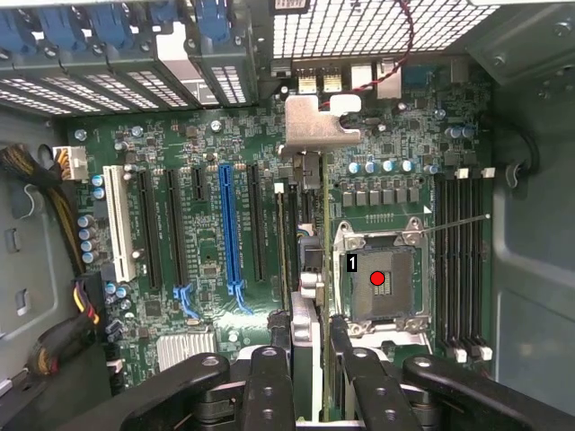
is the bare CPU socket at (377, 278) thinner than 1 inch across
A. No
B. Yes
A. No
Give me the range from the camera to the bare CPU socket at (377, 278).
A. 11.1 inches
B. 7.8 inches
A. 11.1 inches
